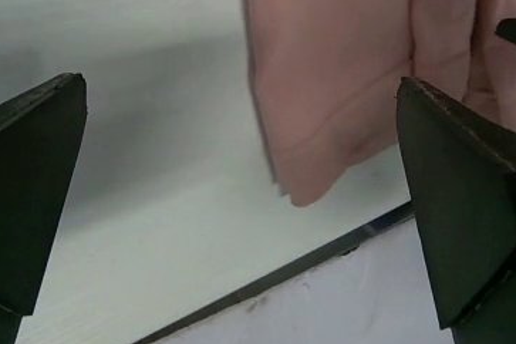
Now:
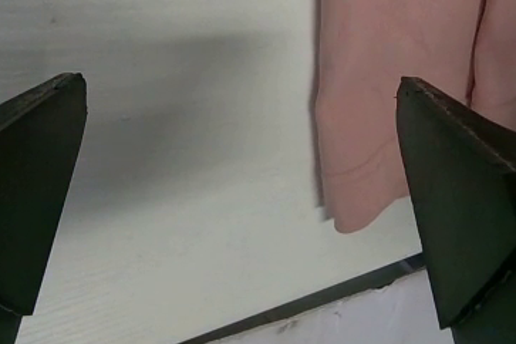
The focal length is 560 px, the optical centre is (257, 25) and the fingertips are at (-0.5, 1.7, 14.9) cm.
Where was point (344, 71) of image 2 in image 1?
[279, 46]
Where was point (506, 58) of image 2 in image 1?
[443, 17]
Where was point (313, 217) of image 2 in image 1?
[270, 194]
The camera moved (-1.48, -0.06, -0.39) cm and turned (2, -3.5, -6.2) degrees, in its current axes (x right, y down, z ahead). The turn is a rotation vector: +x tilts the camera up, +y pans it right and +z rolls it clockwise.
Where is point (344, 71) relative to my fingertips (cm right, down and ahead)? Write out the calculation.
In image 1: (279, 46)
Lens distortion: small
With the camera's turn undone = (279, 46) rotated by (-2, 3.5, 6.2) degrees = (310, 70)
Parallax in x = 310 - 344 = -34 px
Pixels from centre = 310 - 257 = 53 px
Depth = (focal length * move right - pixels from centre * move ahead) / parallax = (560 * (-1.48) - 53 * (-0.39)) / (-34) = (-828.8 - (-20.67)) / (-34) = -808.13 / (-34) = 23.8 cm
Right of the camera = (x - centre x) * depth / focal length = (344 - 257) * 23.8 / 560 = 3.7 cm
Down from the camera = (y - centre y) * depth / focal length = (71 - 25) * 23.8 / 560 = 2.0 cm
From the fingertips = (right, down, depth) - fingertips = (3.7, 2.0, 23.8) - (-0.5, 1.7, 14.9) = (4.2, 0.3, 8.9) cm
Between the fingers? no
